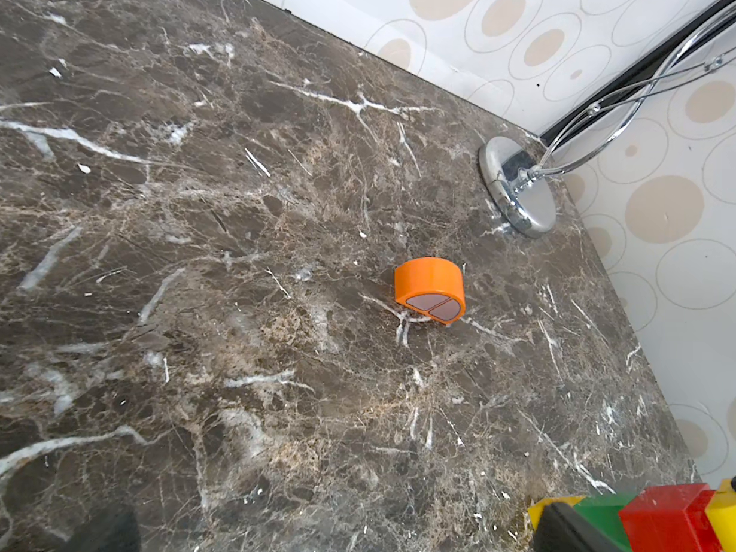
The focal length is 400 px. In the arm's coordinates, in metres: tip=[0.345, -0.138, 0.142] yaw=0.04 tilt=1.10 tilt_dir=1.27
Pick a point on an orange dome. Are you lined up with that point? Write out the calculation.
Orange dome: pixel (430, 290)
Where the gripper would land if it went straight down: (178, 538)
Error right in the image ≈ 0.159 m
Error up in the image ≈ 0.165 m
Image right, in the arm's axes = (cos(yaw), sin(yaw)) = (cos(0.04), sin(0.04)) = (0.999, 0.040)
Image up, in the arm's axes = (-sin(yaw), cos(yaw)) = (-0.040, 0.999)
Move = error right · image right + error up · image up = 0.159 · (0.999, 0.040) + 0.165 · (-0.040, 0.999) = (0.152, 0.171) m
Target = tip + move = (0.345, -0.138) + (0.152, 0.171) = (0.497, 0.033) m
Distance to move = √(0.152² + 0.171²) = 0.229 m
Lined up (within 0.02 m)? 0.229 ≥ 0.02, so no
